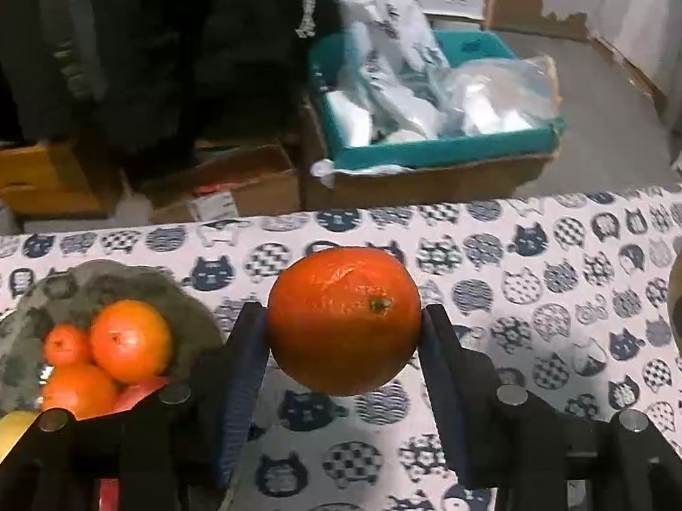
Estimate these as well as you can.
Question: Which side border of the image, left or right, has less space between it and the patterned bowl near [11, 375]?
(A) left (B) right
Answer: A

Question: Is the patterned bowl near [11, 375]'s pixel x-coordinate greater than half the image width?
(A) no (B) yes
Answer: A

